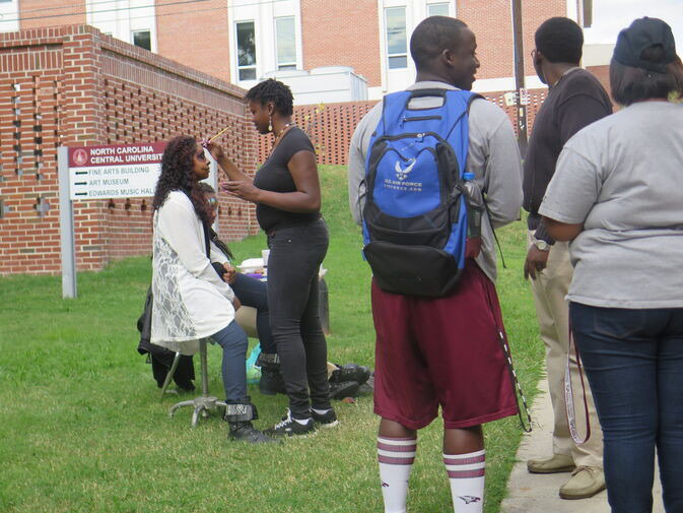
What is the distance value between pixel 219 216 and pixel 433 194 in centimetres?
1343

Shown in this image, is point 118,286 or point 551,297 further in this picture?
point 118,286

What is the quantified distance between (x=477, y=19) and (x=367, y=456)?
1241 inches

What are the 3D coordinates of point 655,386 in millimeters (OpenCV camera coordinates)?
(1043, 432, 3119)

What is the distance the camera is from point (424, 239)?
333 centimetres

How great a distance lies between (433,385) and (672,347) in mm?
920

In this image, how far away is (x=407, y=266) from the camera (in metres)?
3.36

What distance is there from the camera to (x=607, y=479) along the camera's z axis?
321 cm

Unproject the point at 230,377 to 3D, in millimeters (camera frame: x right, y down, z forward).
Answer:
(-669, 731, 5676)

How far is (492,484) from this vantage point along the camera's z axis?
4.49m

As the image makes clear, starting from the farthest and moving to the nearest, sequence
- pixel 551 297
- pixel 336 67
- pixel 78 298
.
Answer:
pixel 336 67 > pixel 78 298 > pixel 551 297

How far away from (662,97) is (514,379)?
44.6 inches

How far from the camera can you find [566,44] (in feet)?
14.0

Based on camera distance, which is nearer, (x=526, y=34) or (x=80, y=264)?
(x=80, y=264)

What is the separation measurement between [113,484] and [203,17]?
3402 cm

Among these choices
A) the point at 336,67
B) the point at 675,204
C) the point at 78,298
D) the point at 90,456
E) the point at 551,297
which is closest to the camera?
the point at 675,204

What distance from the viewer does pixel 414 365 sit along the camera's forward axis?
357 cm

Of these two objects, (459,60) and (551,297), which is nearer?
(459,60)

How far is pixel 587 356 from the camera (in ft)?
10.5

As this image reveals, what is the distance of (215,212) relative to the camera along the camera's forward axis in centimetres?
641

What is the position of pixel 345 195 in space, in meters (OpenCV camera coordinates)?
(0.09, -1.31, 20.19)

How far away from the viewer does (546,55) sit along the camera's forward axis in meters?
4.32

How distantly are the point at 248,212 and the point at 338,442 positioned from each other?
1296cm
